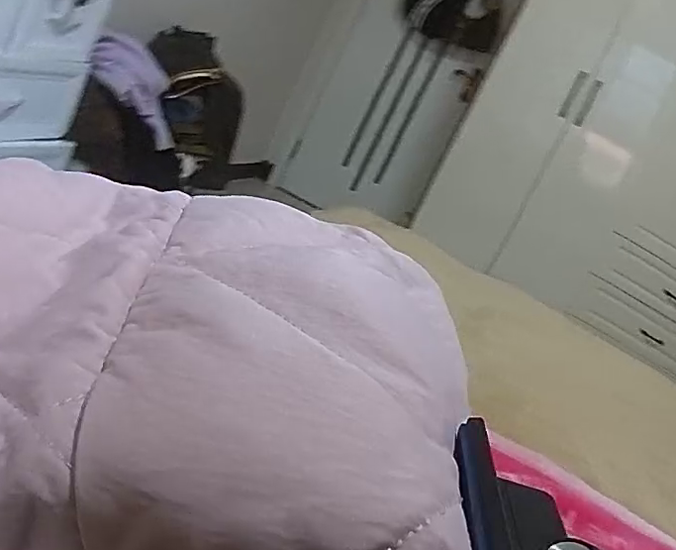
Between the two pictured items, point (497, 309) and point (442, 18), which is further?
point (442, 18)

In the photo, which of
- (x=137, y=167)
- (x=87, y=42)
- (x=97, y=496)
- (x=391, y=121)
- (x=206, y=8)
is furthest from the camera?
(x=391, y=121)

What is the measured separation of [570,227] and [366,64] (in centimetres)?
147.6

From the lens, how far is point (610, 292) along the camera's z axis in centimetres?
248.0

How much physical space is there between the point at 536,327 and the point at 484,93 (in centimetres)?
137.7

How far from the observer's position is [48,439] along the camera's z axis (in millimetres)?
72

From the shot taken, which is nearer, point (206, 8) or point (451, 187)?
point (206, 8)

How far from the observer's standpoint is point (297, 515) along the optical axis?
0.067 m

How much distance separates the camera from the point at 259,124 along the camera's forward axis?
322.1 cm

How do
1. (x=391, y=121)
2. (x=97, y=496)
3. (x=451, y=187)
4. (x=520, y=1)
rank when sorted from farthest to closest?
(x=391, y=121)
(x=520, y=1)
(x=451, y=187)
(x=97, y=496)

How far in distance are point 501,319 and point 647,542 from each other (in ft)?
2.415

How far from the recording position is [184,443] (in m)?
0.070

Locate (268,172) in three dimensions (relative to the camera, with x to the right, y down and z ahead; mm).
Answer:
(-411, -596, 3536)

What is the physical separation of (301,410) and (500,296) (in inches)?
61.04

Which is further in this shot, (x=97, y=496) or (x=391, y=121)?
(x=391, y=121)

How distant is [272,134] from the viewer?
3.456m

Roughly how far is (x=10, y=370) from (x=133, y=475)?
0.079ft

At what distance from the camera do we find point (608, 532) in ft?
2.220

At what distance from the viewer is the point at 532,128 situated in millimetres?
2450

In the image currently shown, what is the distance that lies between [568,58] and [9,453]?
2651mm

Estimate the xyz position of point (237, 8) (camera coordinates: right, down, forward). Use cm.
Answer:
(-44.9, -112.1, 239.1)

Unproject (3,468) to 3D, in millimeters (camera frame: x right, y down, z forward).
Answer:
(-46, 25, 71)

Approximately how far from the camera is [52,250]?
0.291ft
